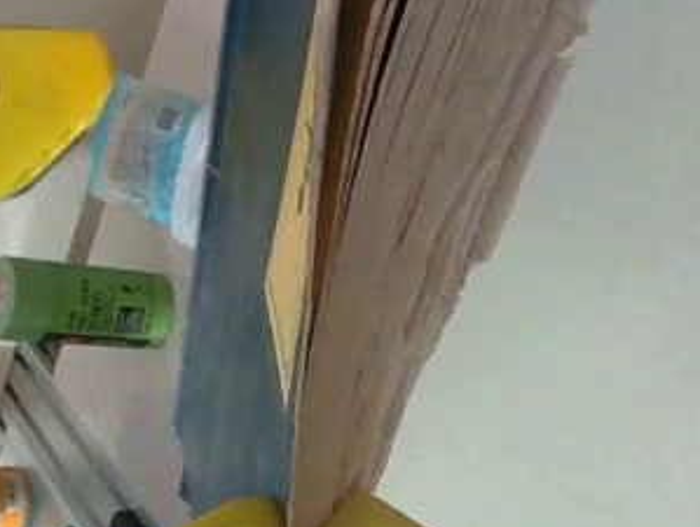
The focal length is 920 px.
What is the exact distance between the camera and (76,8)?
0.66 meters

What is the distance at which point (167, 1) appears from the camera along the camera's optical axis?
2.069ft

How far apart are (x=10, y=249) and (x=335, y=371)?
670 mm

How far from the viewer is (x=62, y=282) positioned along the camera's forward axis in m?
0.53

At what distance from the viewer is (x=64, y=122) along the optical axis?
0.27 meters

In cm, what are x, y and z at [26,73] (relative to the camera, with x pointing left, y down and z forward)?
(9.5, -5.6, 26.2)

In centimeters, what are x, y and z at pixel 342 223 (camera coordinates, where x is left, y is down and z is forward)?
(0.1, -0.4, 8.3)

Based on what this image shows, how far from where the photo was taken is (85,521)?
2.050 ft

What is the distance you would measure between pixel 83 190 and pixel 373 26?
0.68 metres

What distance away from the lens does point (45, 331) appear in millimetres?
528

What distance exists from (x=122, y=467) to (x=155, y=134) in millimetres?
220

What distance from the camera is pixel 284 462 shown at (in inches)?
3.62

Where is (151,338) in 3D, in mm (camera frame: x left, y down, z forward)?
(126, 47, 577)

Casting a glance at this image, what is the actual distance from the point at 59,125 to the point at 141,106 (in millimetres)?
356

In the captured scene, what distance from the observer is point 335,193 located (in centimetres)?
8.2

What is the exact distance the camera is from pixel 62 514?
656 millimetres
